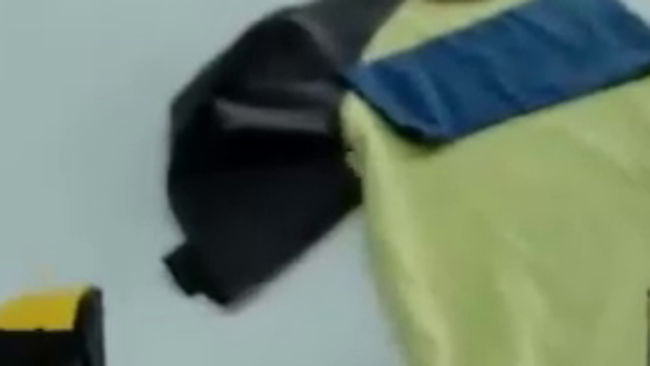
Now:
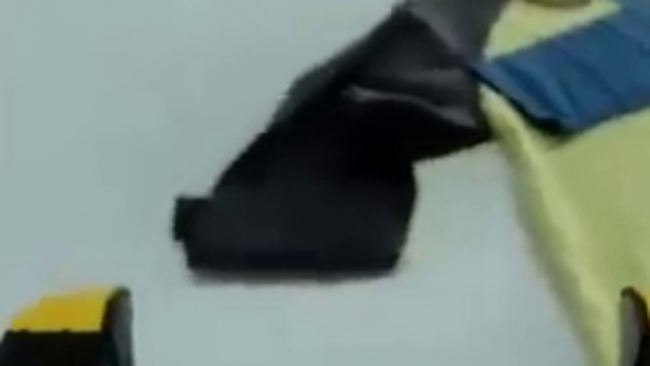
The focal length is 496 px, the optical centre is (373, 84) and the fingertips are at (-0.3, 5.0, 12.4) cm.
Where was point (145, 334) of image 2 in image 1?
[117, 336]
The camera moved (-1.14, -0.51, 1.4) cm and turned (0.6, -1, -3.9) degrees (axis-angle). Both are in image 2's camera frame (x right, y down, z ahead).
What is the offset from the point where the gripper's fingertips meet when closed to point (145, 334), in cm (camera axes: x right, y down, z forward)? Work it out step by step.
In image 1: (117, 336)
Lens distortion: too large to triangulate
Depth ≈ 18.4 cm
Right of the camera ≈ -10.2 cm
Down from the camera ≈ 11.2 cm
From the fingertips = (right, down, depth) − fingertips = (-10.2, 11.2, 18.4) − (-0.3, 5.0, 12.4) = (-9.9, 6.2, 6.0) cm
Between the fingers? no
